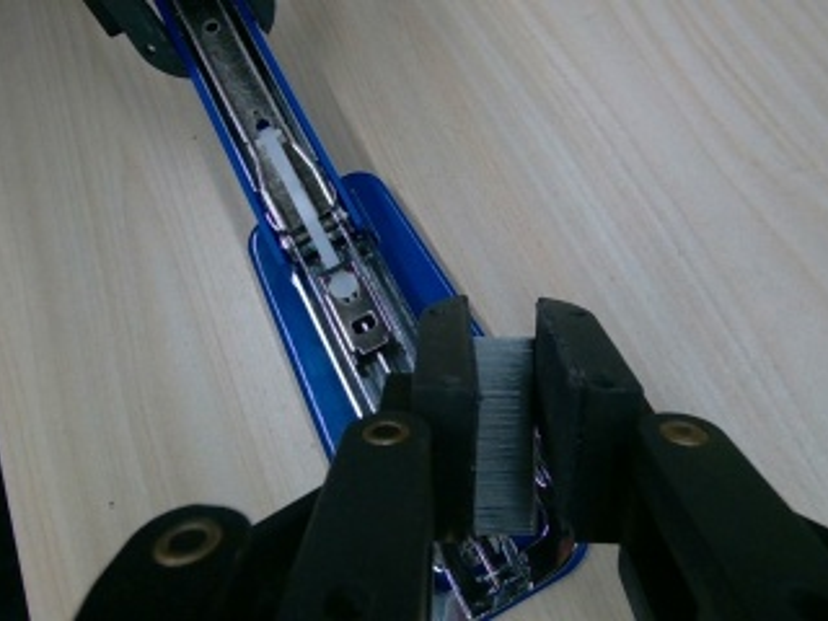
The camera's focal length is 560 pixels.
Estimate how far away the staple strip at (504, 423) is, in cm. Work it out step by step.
Real size ≈ 3.4 cm
Edges: (504, 337), (504, 531)
Size in pixels = 531 - 337 = 194 px
Distance = focal length · real size / size in pixels = 560 · 3.4 / 194 = 9.8 cm
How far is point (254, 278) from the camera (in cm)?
18.6
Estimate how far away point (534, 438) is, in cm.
10.0
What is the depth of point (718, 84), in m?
0.188
